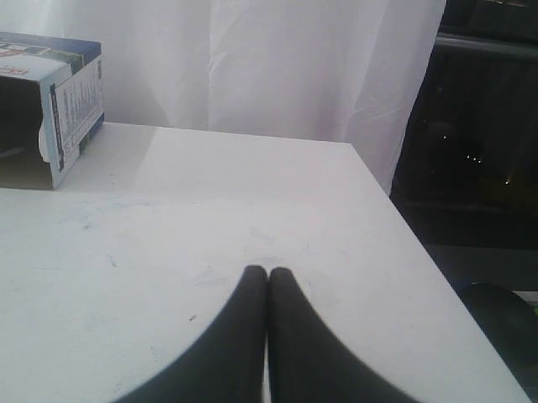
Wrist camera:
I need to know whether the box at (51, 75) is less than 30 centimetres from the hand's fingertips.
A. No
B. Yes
A. No
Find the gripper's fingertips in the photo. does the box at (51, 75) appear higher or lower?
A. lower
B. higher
B. higher
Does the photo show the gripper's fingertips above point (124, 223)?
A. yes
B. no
B. no
